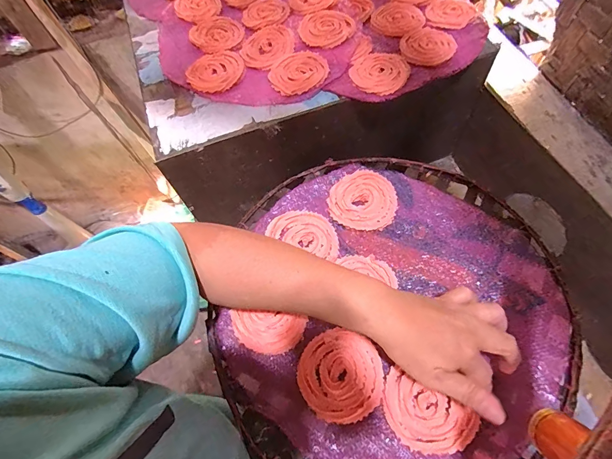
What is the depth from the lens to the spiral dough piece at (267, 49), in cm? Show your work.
Opposite edges: (244, 63), (292, 32)
Physical span parallel to the image plane ≈ 9.1 cm
Apparent span = √((292 − 244)² + (63 − 32)²) = 57 px
Focal length ≈ 340 px
Depth = focal length × physical span ÷ apparent span = 340 × 9.1 ÷ 57 = 54.3 cm
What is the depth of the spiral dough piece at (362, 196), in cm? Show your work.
Opposite edges: (326, 200), (397, 200)
Physical span parallel to the image plane ≈ 9.1 cm
Apparent span = 397 − 326 = 71 px
Depth = focal length × physical span ÷ apparent span = 340 × 9.1 ÷ 71 = 43.6 cm
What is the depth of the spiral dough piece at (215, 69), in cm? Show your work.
Opposite edges: (185, 72), (243, 72)
Physical span parallel to the image plane ≈ 8.9 cm
Apparent span = 243 − 185 = 58 px
Depth = focal length × physical span ÷ apparent span = 340 × 8.9 ÷ 58 = 52.2 cm
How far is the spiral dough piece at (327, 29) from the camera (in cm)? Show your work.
Opposite edges: (297, 29), (356, 29)
Physical span parallel to the image plane ≈ 9.3 cm
Apparent span = 356 − 297 = 59 px
Depth = focal length × physical span ÷ apparent span = 340 × 9.3 ÷ 59 = 53.6 cm
